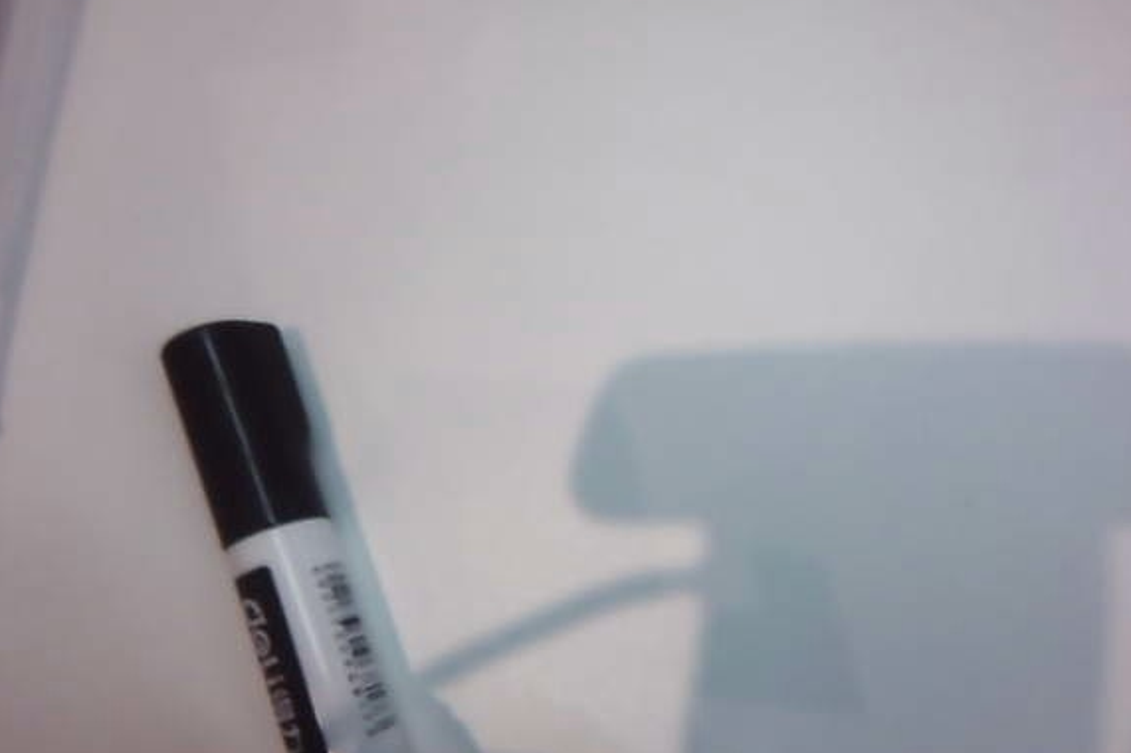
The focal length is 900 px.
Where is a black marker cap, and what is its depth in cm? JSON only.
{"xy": [230, 373], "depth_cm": 12.6}
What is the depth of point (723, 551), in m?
0.125
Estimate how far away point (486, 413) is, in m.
0.133
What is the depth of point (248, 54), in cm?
14.6
